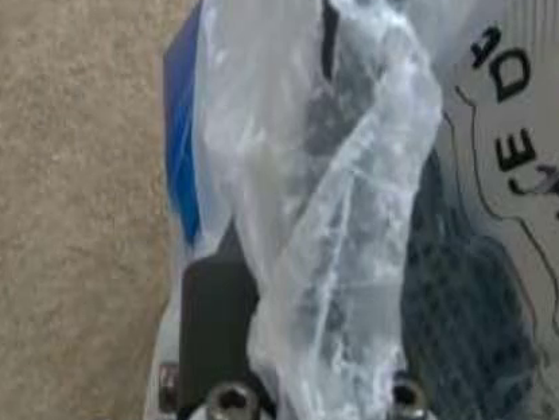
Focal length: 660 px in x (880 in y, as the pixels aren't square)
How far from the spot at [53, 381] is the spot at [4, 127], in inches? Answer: Around 4.5 inches, point to point.
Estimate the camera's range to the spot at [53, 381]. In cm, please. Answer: Estimated at 34.2 centimetres.
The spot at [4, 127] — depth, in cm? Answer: Approximately 36.8 centimetres.
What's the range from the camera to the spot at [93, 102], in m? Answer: Approximately 0.386 metres.
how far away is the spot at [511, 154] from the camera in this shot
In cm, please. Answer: Maybe 24.8 centimetres.
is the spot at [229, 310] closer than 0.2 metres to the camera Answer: yes
